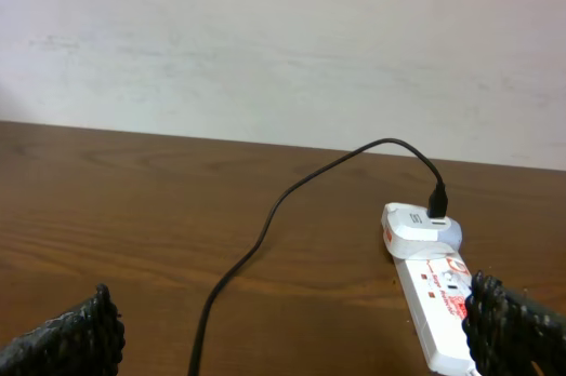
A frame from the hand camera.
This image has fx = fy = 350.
In the pointing direction, the distance still to close between the jaws and the white adapter seen at (421, 238) is 21 cm.
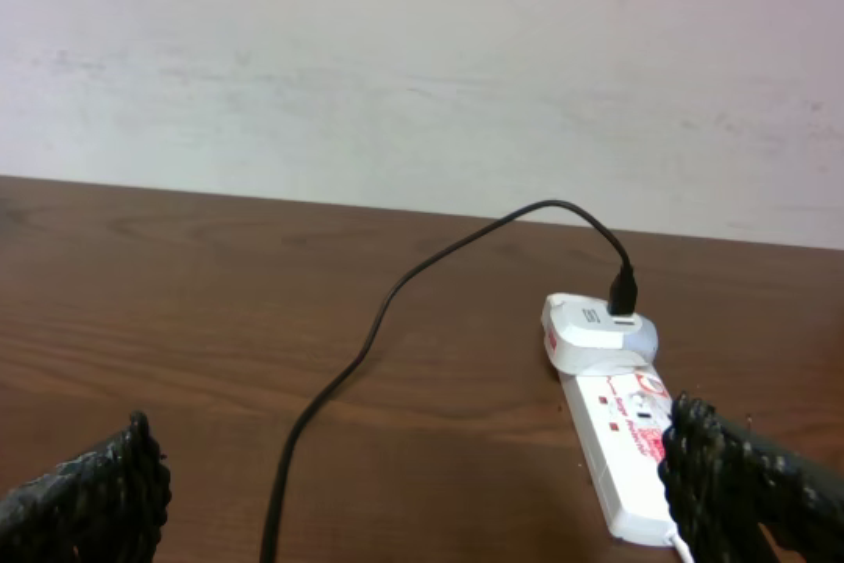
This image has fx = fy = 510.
In the pointing direction, the distance still to close between the jaws and the white adapter seen at (599, 344) is 21 cm.
